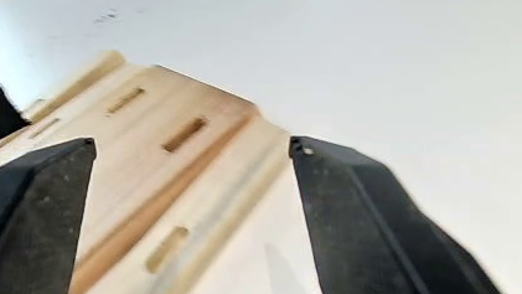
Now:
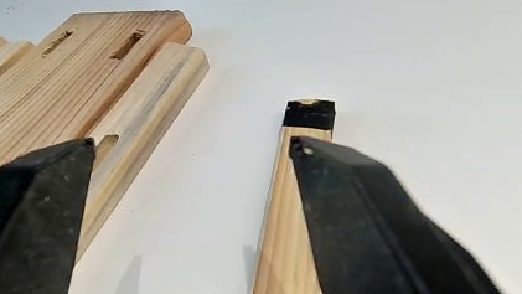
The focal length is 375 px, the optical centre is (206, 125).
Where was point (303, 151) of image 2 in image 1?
on the gripper
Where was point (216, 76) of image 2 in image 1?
hidden
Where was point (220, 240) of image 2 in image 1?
out of view
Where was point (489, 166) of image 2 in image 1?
out of view
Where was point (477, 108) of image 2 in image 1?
out of view
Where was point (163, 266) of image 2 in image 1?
out of view
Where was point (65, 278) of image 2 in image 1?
on the gripper
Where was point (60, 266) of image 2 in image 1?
on the gripper
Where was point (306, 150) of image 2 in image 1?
on the gripper
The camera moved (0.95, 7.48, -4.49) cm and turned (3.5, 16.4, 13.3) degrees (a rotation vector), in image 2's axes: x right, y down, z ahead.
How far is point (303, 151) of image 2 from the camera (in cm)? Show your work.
Match in image 1: it moves with the camera, so can't triangulate
Depth ≈ 9.5 cm
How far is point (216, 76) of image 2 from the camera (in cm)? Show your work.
Match in image 1: hidden, so can't triangulate
Depth ≈ 26.4 cm
